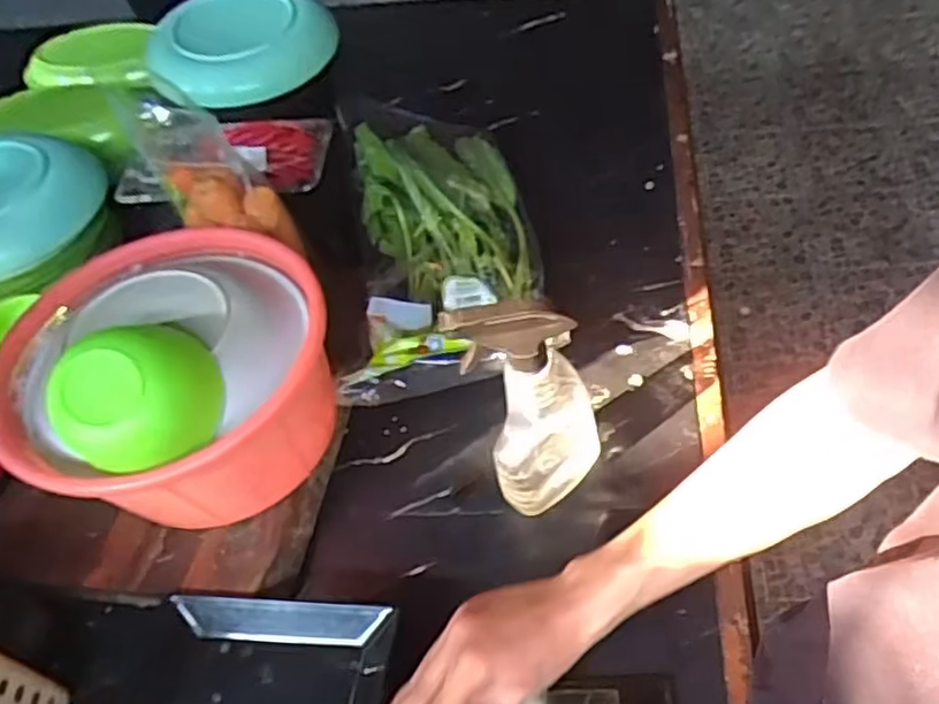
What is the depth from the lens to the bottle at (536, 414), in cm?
58.1
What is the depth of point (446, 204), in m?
0.747
